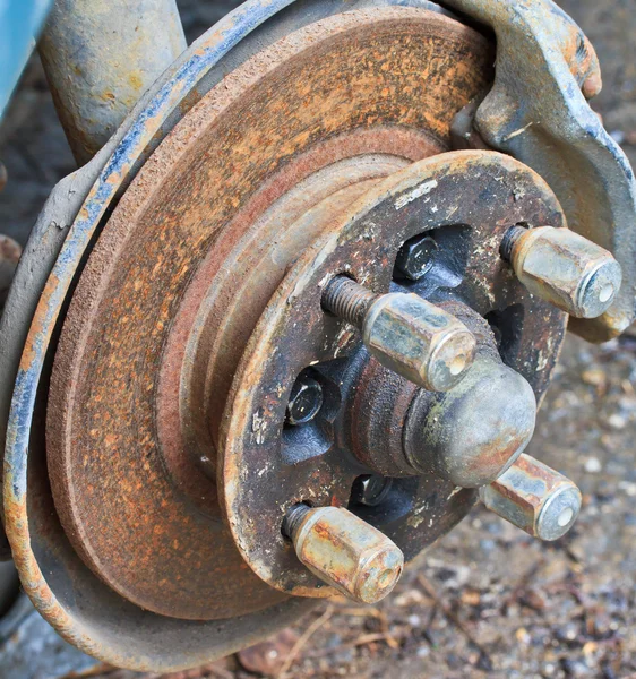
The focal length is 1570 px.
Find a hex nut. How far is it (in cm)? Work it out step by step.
Position in the image: (346, 552)
Edge pixels: (294, 517), (395, 584)
Apparent size = sqrt((395 - 294)**2 + (584 - 517)**2) = 121 px
Physical size ~ 3.9 cm
Distance = focal length * physical size / apparent size = 1570 * 3.9 / 121 = 50.6 cm
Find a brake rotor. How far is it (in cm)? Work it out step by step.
Position in the image: (200, 293)
Edge pixels: (87, 565), (377, 8)
Apparent size = sqrt((377 - 87)**2 + (565 - 8)**2) = 628 px
Physical size ~ 20.8 cm
Distance = focal length * physical size / apparent size = 1570 * 20.8 / 628 = 52.0 cm
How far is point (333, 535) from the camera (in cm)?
51.1
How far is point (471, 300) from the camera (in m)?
0.549
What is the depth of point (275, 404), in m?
0.500
